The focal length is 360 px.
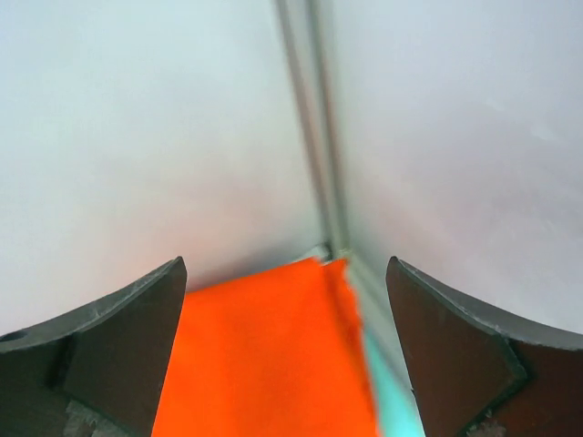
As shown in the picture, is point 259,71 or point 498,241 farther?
point 259,71

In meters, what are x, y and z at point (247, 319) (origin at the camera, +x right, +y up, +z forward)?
(-0.046, -0.108, 0.386)

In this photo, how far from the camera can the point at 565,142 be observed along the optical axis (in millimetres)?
144

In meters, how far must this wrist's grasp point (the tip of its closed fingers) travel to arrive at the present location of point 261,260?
0.318

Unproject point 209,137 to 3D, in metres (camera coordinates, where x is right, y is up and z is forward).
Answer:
(-0.067, 0.069, 0.296)

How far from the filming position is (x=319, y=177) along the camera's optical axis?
389 mm

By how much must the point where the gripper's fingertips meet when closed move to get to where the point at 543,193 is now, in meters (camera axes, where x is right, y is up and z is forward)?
(0.122, 0.033, 0.017)

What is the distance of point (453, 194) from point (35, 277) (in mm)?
343

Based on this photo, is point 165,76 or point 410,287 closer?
point 410,287

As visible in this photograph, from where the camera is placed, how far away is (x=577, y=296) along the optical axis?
179 mm

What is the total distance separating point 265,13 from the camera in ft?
0.821

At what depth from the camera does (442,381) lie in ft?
0.320

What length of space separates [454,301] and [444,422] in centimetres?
3.3

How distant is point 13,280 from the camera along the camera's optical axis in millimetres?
300

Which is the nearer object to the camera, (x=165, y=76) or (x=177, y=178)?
(x=165, y=76)

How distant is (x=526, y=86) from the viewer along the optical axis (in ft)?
0.476

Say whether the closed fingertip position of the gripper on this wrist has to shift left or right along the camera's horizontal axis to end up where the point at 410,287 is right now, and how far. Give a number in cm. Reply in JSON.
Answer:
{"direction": "right", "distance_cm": 4.4}

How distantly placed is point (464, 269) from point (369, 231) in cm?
13.6

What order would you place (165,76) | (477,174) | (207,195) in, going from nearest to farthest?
(477,174), (165,76), (207,195)

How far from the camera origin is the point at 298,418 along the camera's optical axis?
319 millimetres

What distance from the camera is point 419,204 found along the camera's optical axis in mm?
268

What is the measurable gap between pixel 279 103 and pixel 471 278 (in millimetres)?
208

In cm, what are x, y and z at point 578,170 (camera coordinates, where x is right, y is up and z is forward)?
(11.9, 2.0, 14.5)

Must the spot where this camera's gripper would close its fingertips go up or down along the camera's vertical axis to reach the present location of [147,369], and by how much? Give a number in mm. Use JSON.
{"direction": "down", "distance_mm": 26}

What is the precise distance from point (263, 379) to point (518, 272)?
24.5 centimetres

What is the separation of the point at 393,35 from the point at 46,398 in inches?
8.44

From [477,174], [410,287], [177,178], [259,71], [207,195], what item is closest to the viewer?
[410,287]
